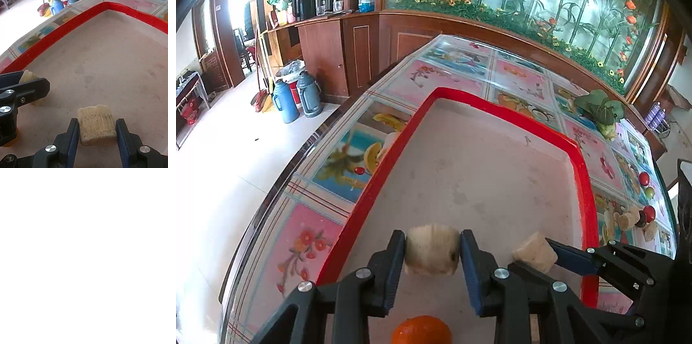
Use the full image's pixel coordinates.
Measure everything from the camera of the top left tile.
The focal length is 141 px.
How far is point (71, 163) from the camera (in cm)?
7.3
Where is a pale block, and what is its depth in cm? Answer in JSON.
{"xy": [97, 126], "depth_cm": 10.1}
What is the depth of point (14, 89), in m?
0.101
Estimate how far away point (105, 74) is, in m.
0.162
